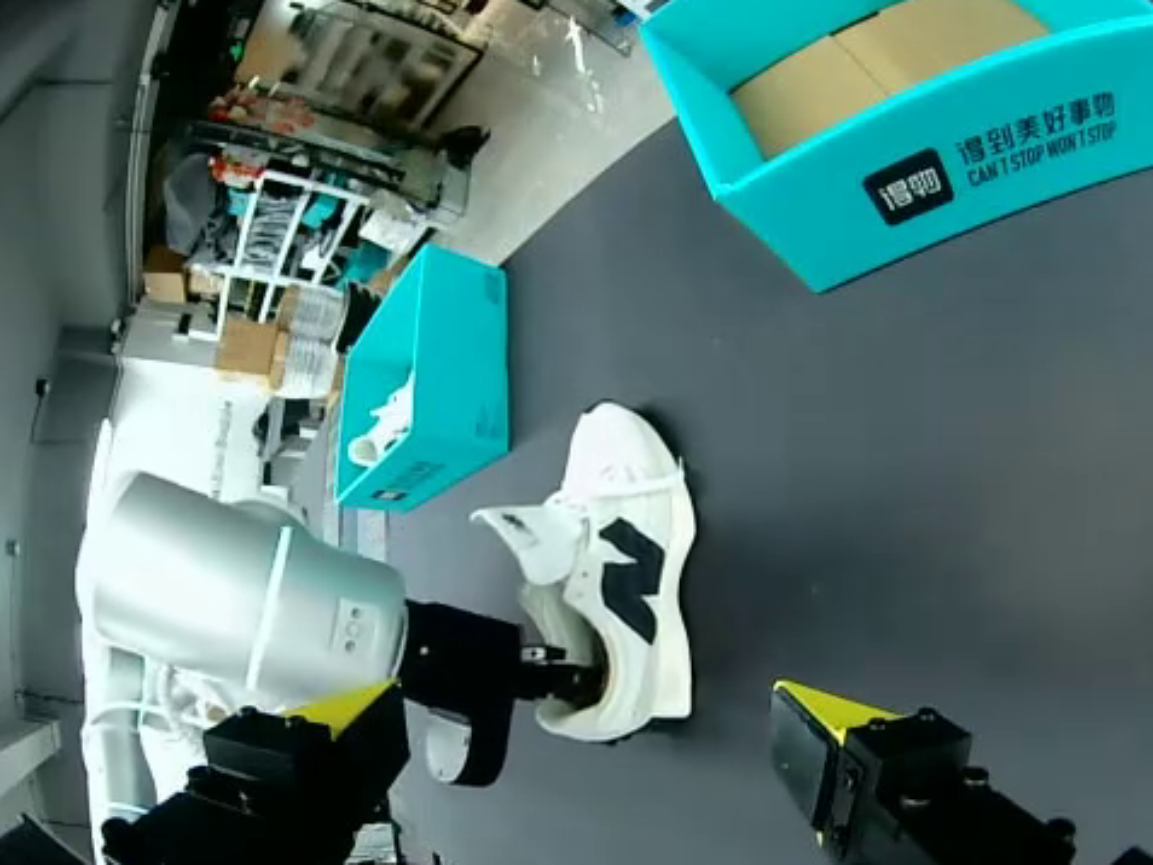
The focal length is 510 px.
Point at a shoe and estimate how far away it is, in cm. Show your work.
Pixel: (612, 537)
Endpoints: (568, 465), (649, 718)
Apparent size = √((649 - 568)² + (718 - 465)²) = 266 px
Real size ≈ 22.6 cm
Depth = focal length · real size / apparent size = 510 · 22.6 / 266 = 43.3 cm
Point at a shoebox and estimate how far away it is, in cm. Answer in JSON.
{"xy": [436, 334], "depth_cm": 60.3}
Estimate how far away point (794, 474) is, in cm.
35.5
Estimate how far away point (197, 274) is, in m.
3.114
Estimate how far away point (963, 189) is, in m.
0.210
